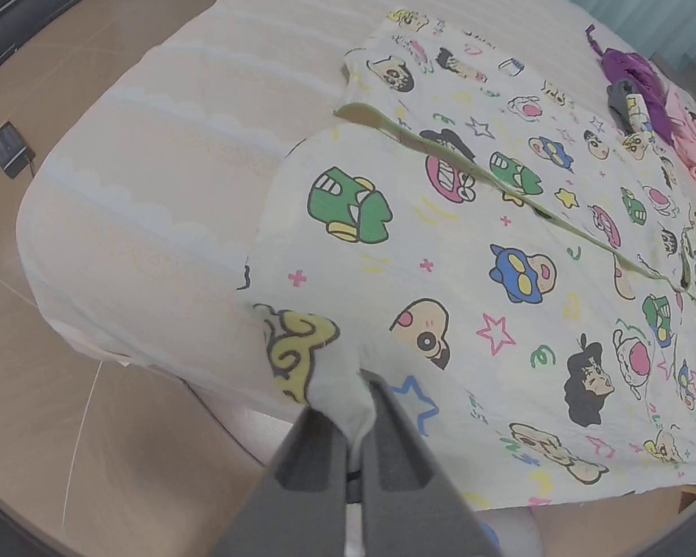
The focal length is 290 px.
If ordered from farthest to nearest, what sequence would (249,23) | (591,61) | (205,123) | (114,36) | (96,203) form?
1. (114,36)
2. (591,61)
3. (249,23)
4. (205,123)
5. (96,203)

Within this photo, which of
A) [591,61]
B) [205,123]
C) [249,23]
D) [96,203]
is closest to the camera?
[96,203]

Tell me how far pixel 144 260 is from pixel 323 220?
0.10m

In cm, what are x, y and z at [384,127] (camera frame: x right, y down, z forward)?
(2.5, -10.2, 18.3)

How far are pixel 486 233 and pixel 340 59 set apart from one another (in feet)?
0.64

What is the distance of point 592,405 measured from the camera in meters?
0.15

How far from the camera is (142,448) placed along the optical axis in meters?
0.44

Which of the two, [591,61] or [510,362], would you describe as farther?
[591,61]

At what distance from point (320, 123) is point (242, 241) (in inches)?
3.96

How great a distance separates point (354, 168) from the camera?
165mm

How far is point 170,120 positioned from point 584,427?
0.33 m

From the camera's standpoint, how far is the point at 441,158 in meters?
0.18

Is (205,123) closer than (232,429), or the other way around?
(205,123)

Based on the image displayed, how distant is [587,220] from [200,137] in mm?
301

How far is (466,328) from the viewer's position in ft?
0.51

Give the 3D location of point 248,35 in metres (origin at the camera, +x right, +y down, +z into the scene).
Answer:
(-0.094, -0.217, 0.204)

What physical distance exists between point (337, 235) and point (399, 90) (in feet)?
0.46

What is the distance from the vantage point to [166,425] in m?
0.47

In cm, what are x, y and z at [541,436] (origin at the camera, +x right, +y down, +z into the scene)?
(10.1, 8.8, 13.3)

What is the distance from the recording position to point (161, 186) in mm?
146

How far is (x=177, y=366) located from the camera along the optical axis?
15.3 centimetres

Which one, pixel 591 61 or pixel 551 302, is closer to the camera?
pixel 551 302

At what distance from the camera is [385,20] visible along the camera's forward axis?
0.25 meters
